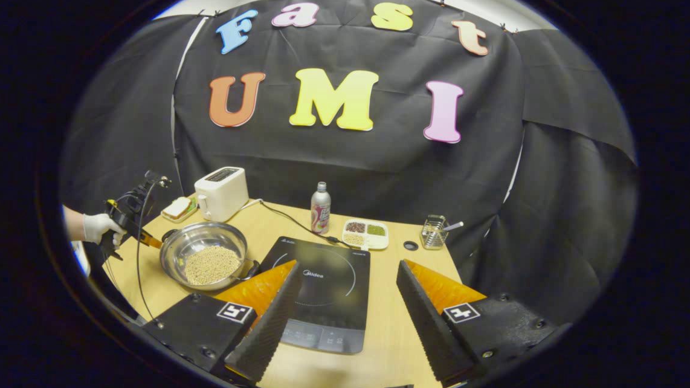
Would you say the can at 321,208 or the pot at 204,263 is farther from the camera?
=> the can
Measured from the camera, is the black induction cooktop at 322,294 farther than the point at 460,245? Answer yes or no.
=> no
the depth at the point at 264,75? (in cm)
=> 65.5 cm
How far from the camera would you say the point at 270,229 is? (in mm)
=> 663 mm
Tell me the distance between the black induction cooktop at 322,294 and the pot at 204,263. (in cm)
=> 34.8 cm
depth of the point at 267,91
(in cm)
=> 68.6 cm
